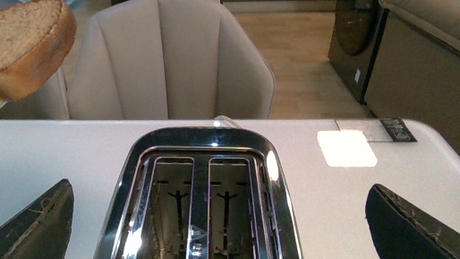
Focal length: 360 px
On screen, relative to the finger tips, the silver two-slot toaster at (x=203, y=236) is lower.
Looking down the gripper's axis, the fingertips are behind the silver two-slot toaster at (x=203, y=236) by 4.2 in.
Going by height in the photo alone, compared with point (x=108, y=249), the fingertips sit higher.
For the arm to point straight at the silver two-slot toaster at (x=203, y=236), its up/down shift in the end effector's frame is 5.5 in down.
